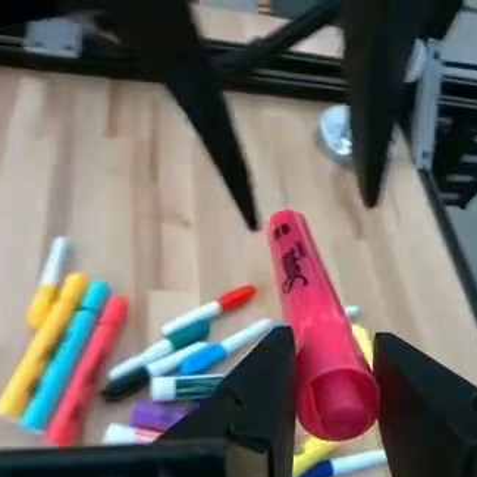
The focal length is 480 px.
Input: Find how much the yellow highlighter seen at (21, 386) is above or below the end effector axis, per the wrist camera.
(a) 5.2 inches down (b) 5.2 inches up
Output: a
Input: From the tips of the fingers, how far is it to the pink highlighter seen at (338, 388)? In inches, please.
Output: 0.6 inches
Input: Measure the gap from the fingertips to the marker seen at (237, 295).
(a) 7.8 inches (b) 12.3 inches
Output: b
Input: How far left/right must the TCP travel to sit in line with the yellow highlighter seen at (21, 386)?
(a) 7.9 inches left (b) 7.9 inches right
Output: a
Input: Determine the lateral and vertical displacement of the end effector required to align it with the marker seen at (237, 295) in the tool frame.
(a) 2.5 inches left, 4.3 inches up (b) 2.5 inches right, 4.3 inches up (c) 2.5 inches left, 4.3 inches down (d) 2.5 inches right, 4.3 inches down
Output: c
